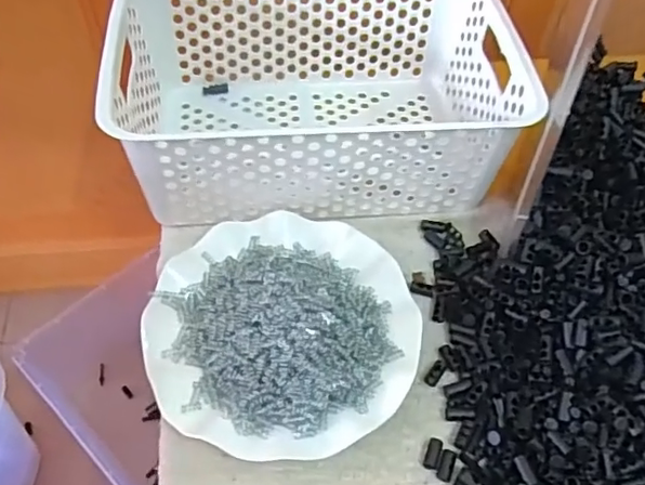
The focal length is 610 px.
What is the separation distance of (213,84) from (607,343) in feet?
1.33

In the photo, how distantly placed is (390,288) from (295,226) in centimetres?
8.8

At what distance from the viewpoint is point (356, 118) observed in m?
0.58

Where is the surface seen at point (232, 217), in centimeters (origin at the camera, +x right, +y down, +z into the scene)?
(-7.1, -2.0, 47.9)

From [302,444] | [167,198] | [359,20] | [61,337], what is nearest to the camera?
[302,444]

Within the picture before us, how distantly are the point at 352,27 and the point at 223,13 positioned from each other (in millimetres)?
118

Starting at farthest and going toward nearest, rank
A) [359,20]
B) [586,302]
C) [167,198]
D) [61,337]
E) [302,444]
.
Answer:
[61,337] → [359,20] → [167,198] → [586,302] → [302,444]

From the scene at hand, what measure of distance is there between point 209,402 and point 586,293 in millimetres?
259

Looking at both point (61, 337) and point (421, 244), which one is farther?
point (61, 337)

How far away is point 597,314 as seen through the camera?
0.41m

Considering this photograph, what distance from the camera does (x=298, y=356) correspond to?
1.231ft

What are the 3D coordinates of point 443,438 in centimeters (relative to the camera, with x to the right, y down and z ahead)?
(7.8, 12.7, 39.7)

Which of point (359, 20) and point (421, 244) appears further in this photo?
point (359, 20)

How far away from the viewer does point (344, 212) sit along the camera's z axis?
0.49 m

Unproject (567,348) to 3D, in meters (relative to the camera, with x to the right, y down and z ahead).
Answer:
(0.164, 0.071, 0.414)

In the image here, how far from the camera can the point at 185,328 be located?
0.41 meters

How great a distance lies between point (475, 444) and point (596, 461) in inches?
2.75

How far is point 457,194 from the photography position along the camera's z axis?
19.26 inches

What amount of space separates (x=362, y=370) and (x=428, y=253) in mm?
132

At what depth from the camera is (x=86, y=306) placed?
2.732 ft

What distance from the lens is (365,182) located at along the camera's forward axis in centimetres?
46.2

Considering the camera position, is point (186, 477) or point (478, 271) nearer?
point (186, 477)

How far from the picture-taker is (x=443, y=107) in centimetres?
58.8
